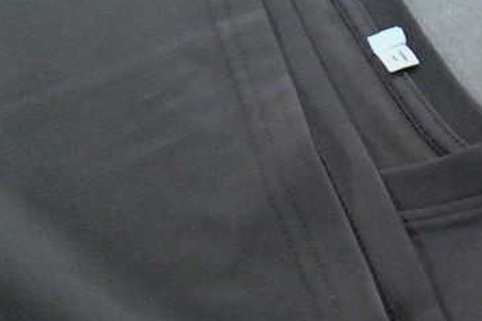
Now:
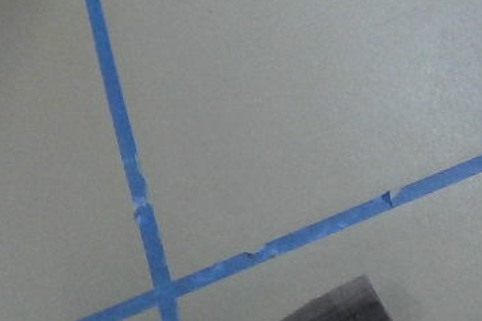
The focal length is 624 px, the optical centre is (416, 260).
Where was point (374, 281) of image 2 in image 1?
out of view
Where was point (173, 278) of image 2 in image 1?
out of view
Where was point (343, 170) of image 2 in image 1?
out of view
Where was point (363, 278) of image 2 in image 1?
out of view
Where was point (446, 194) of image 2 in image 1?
out of view
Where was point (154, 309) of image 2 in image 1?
out of view
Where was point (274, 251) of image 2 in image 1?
out of view
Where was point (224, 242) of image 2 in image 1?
out of view
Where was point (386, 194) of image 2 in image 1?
out of view
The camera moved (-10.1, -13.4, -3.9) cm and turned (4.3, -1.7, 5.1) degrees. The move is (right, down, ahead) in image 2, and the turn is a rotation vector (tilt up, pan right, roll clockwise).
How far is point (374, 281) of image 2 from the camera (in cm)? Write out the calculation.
Same point in image 1: out of view, so can't triangulate
Estimated depth ≈ 31.9 cm
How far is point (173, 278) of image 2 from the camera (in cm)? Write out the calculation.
Same point in image 1: out of view, so can't triangulate
Estimated depth ≈ 33.2 cm
